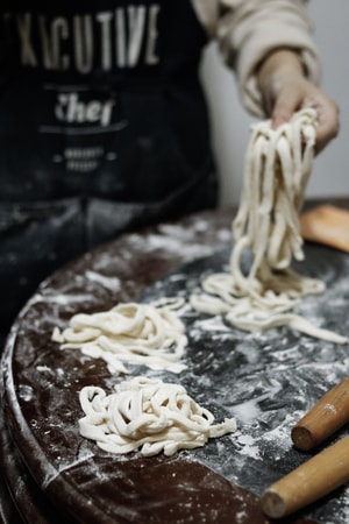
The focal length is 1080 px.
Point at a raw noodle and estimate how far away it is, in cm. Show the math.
Location: (147, 418)
Edge pixels: (83, 410), (235, 426)
Apparent span = sqrt((235 - 83)**2 + (426 - 410)**2) = 153 px
True span ~ 14.5 cm
Distance from the camera = focal length * true span / apparent span = 1080 * 14.5 / 153 = 102.4 cm
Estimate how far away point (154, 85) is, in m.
1.496
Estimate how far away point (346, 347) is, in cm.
116.4
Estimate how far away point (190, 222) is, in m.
1.497
